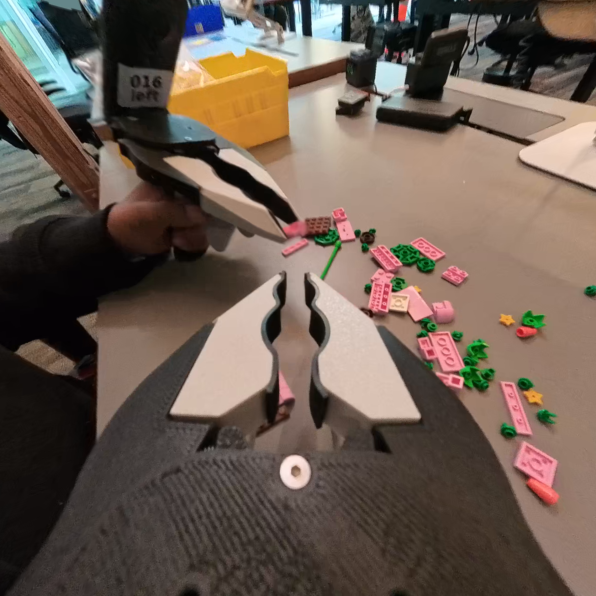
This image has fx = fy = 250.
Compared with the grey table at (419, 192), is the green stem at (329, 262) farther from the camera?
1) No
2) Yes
1) No
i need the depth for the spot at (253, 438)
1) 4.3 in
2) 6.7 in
2) 6.7 in
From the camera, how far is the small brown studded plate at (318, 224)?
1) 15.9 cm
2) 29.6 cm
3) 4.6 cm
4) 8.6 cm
2) 29.6 cm
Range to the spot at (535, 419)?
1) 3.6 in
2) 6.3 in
2) 6.3 in
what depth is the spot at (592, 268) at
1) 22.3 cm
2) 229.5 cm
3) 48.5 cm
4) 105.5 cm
1) 22.3 cm
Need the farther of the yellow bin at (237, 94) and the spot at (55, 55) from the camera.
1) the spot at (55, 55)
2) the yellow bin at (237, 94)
1) the spot at (55, 55)
